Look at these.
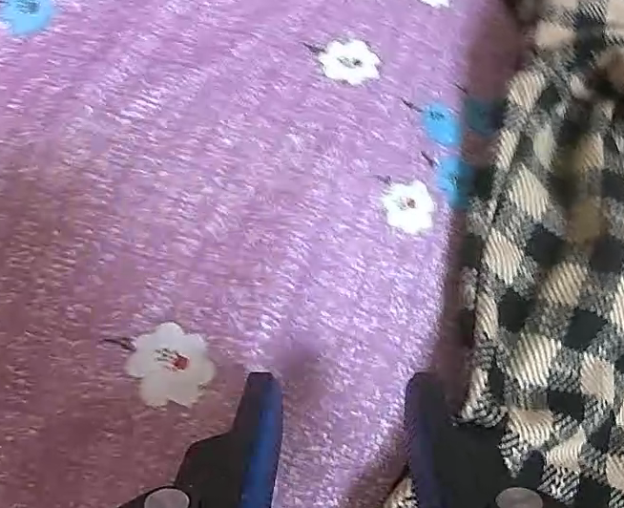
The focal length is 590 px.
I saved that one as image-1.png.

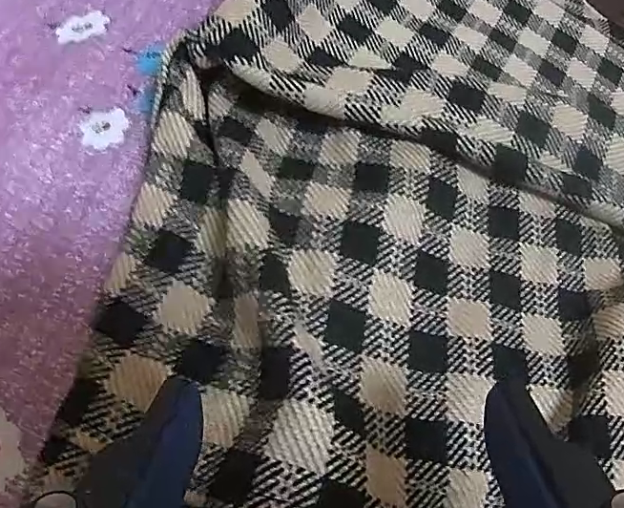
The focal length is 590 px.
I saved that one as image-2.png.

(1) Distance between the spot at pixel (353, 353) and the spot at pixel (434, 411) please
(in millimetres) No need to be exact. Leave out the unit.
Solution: 28
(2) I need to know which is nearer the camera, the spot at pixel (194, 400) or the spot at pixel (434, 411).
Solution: spot at pixel (194, 400)
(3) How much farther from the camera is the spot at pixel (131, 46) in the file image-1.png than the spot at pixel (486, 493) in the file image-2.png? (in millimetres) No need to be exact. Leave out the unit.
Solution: 49
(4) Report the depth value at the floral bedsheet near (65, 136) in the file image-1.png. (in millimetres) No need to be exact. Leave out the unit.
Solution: 172
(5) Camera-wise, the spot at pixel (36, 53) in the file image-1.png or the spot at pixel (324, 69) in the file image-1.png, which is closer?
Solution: spot at pixel (36, 53) in the file image-1.png
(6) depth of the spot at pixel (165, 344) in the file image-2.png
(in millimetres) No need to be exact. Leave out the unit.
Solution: 161
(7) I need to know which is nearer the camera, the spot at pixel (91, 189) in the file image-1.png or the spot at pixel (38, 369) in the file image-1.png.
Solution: spot at pixel (38, 369) in the file image-1.png
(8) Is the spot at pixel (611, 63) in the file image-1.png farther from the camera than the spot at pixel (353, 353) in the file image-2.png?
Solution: yes
